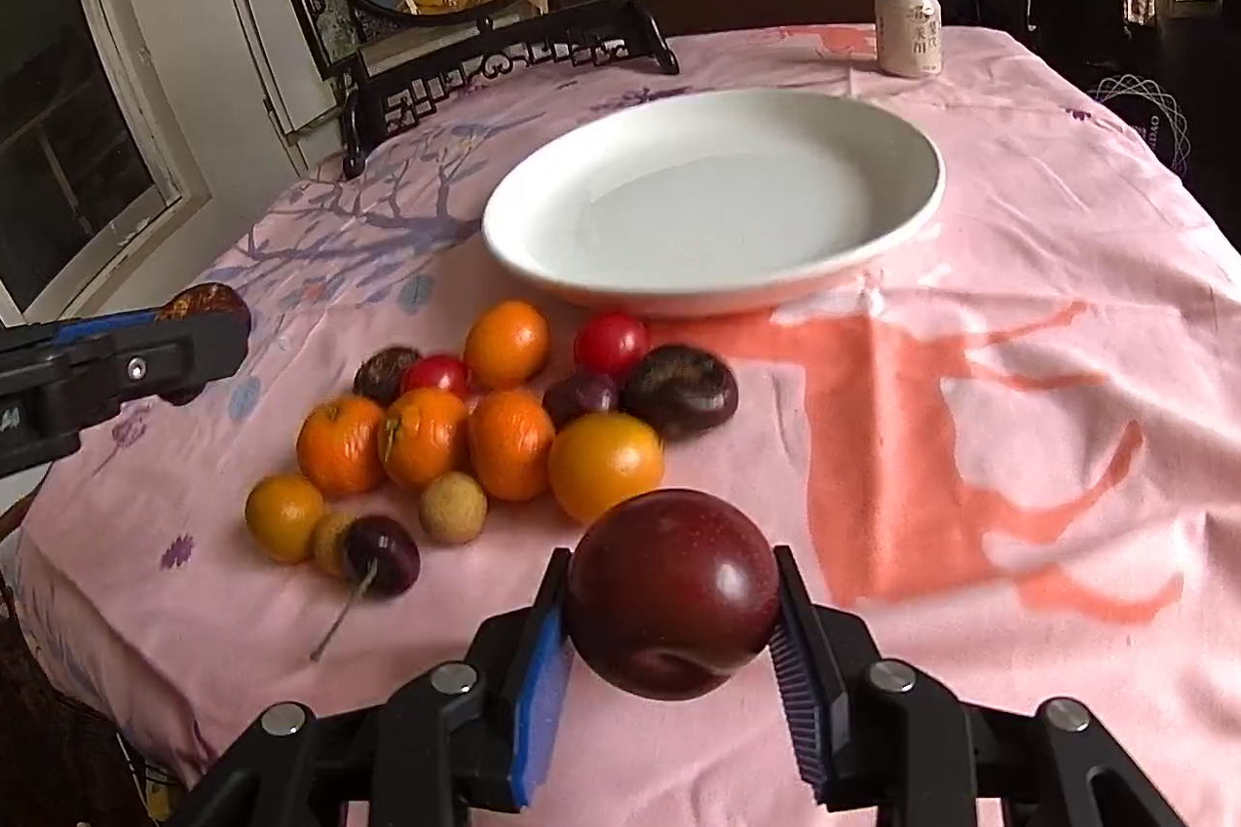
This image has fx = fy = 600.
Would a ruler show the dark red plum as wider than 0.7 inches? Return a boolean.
True
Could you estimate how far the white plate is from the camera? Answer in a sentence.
The white plate is at a depth of 13.0 inches.
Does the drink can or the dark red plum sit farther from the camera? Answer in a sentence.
Between the drink can and the dark red plum, the more distant from the lens is the drink can.
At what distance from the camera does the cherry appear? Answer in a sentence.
By my estimate, the cherry is 7.1 inches from the camera.
